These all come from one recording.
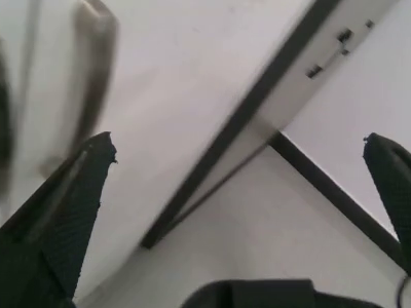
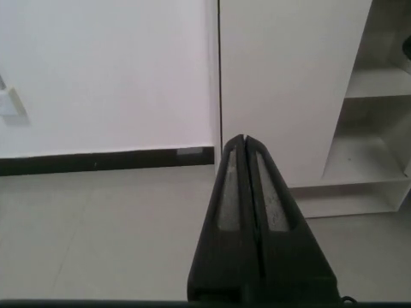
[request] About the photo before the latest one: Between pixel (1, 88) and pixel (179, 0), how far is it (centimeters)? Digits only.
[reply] 11.0
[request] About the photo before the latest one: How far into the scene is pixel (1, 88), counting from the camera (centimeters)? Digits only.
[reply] 11.0
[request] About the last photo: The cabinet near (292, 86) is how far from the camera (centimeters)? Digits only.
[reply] 51.4
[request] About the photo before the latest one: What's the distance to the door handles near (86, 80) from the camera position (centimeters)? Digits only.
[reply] 14.6
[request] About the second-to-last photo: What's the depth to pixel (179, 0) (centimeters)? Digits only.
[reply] 18.4
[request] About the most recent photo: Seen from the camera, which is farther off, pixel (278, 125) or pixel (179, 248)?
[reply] pixel (179, 248)
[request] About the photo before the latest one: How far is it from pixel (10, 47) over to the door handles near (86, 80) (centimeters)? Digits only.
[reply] 4.2
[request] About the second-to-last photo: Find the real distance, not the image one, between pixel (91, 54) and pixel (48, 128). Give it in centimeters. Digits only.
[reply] 3.5
